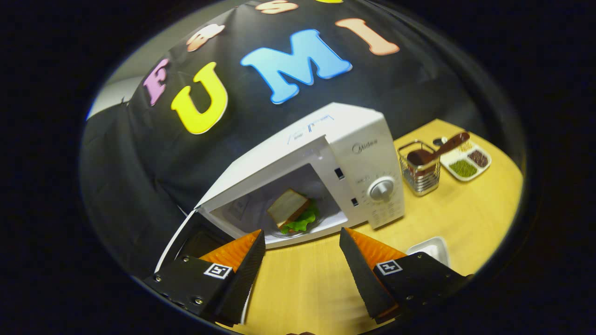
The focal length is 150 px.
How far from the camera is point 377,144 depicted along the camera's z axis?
0.16 m

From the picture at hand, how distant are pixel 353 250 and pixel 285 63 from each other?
60.0cm

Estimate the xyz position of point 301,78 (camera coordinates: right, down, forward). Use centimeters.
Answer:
(0.6, -36.5, 42.8)

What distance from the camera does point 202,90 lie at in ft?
1.37

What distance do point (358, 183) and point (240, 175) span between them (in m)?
0.20

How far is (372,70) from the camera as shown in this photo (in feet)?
1.24

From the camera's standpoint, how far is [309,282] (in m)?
0.23

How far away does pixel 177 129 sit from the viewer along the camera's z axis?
487 mm

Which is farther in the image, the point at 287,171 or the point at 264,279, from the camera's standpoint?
the point at 264,279

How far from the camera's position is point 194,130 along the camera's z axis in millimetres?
489

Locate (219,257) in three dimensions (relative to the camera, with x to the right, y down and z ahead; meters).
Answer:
(-0.061, 0.075, 0.083)

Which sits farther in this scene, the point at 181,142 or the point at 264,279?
the point at 181,142

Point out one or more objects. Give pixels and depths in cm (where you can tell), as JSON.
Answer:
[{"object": "counter", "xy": [302, 284]}, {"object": "sandwich", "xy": [291, 209], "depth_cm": 34.3}, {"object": "microwave oven", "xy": [326, 153], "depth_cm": 19.1}]

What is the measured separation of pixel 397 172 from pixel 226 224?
37.2 centimetres

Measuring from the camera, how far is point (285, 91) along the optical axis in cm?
45.2

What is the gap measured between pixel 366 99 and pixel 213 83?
0.58 metres

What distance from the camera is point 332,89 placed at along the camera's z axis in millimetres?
436

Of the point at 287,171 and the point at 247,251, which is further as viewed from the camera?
the point at 287,171
